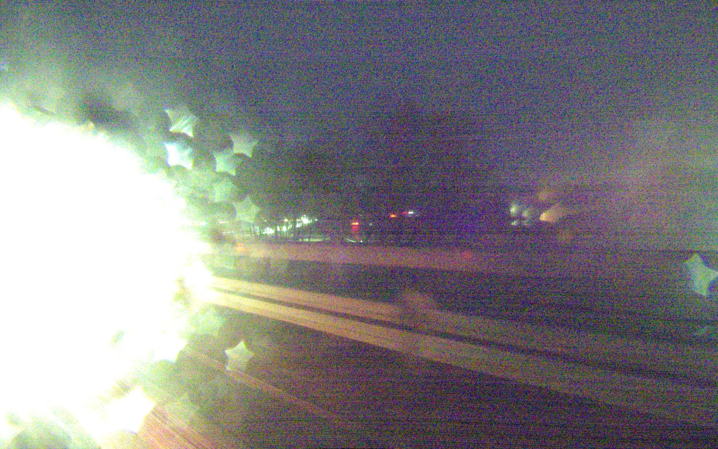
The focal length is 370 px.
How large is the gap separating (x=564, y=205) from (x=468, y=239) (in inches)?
636

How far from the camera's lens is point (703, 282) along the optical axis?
1.99 meters

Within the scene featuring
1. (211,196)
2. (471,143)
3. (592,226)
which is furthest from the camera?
(592,226)

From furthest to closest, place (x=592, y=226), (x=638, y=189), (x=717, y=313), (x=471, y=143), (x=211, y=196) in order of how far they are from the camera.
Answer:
(x=638, y=189), (x=592, y=226), (x=211, y=196), (x=471, y=143), (x=717, y=313)

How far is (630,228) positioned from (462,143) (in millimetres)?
27582

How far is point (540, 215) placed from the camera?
117 feet

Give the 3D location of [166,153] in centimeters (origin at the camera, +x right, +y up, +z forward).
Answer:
(-1575, 568, 3151)

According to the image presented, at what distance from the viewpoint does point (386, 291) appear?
28613mm

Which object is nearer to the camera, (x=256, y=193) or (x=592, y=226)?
(x=256, y=193)

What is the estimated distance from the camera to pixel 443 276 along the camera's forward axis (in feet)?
9.64

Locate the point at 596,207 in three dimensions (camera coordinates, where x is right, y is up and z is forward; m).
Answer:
(22.45, 1.37, 34.43)

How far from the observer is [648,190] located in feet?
131

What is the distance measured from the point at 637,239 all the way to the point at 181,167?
4507 cm

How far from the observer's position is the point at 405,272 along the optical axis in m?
3.16

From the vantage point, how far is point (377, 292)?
28186 millimetres

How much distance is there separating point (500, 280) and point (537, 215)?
119 ft

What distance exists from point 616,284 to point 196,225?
3281 cm

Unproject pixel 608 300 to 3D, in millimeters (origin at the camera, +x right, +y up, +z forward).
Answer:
(1531, -451, 2236)

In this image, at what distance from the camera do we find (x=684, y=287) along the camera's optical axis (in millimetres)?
2028

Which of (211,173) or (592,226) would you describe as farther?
(592,226)

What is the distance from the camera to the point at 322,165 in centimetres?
3075

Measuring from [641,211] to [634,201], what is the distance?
1482 millimetres
